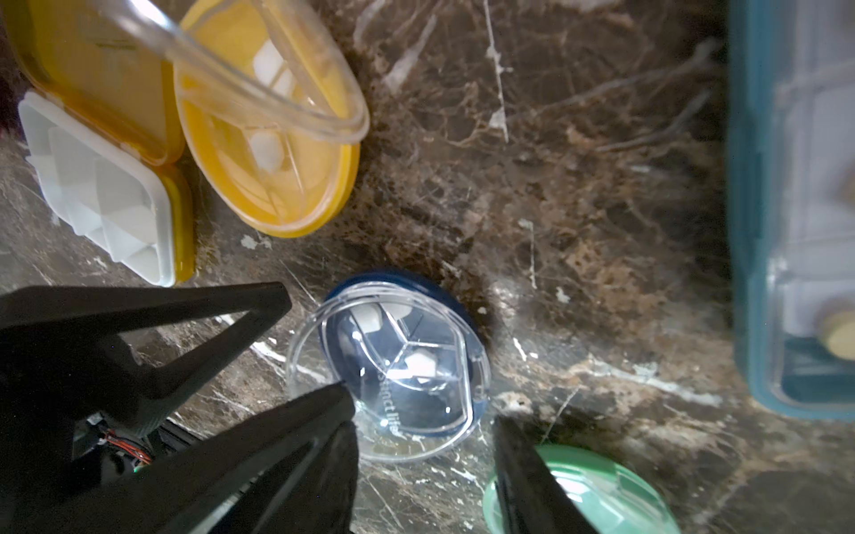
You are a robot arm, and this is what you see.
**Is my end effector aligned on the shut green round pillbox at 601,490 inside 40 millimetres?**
No

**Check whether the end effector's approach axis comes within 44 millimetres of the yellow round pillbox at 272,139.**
No

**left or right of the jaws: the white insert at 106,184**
Left

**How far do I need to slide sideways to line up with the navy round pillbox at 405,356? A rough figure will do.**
Left by 10 millimetres

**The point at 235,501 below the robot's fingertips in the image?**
Yes

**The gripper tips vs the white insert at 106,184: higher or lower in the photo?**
Lower

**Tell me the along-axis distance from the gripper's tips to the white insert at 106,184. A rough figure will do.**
81 millimetres

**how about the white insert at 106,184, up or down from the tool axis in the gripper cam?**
Up

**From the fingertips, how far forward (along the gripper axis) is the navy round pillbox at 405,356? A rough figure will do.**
37 millimetres

